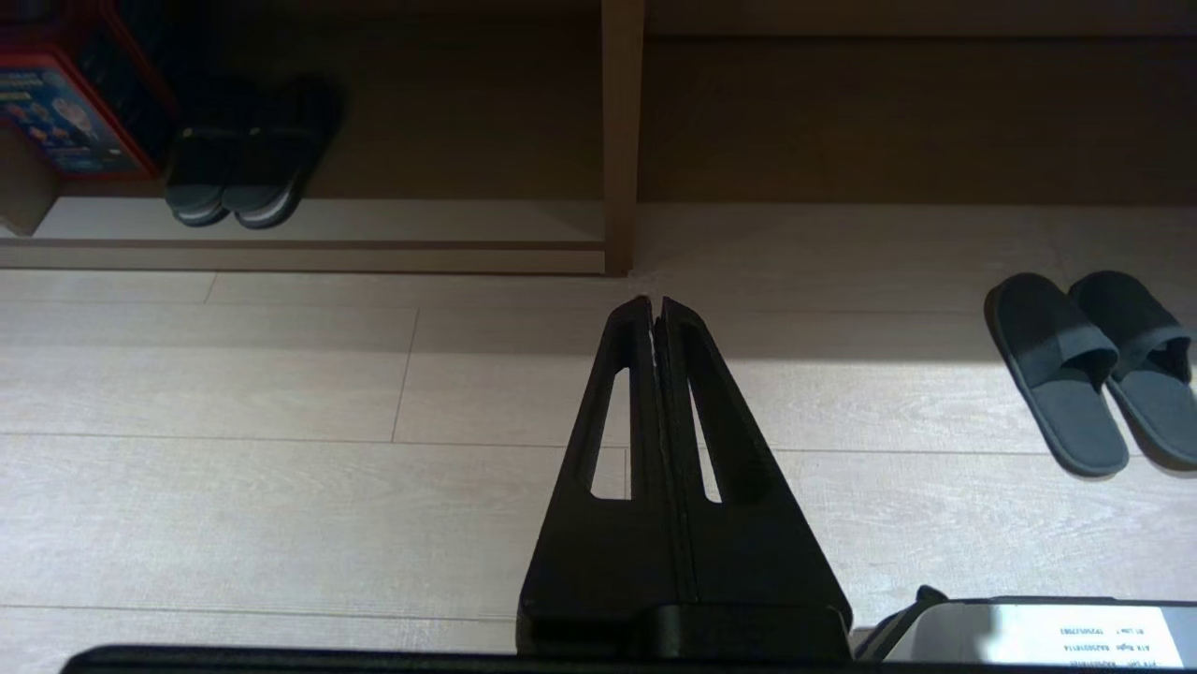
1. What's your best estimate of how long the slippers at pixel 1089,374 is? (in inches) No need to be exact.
Estimated 11 in.
